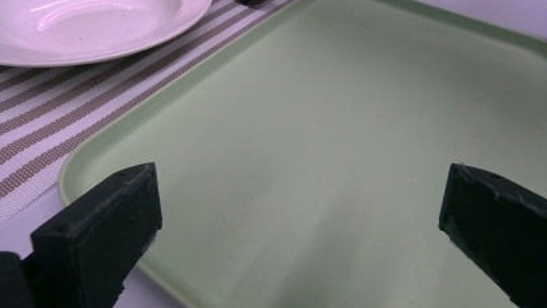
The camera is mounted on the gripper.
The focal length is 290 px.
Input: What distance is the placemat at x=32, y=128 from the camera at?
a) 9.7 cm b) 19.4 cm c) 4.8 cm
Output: b
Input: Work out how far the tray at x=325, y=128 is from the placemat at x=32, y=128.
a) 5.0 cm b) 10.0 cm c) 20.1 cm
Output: c
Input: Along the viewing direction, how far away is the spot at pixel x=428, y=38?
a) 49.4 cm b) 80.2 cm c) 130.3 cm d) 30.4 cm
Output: d
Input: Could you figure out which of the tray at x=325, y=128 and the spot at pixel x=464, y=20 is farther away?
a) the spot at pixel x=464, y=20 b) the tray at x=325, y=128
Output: a
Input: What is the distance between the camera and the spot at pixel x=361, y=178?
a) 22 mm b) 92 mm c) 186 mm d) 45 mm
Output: c
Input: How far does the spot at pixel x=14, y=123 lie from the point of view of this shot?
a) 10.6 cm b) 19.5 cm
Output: b
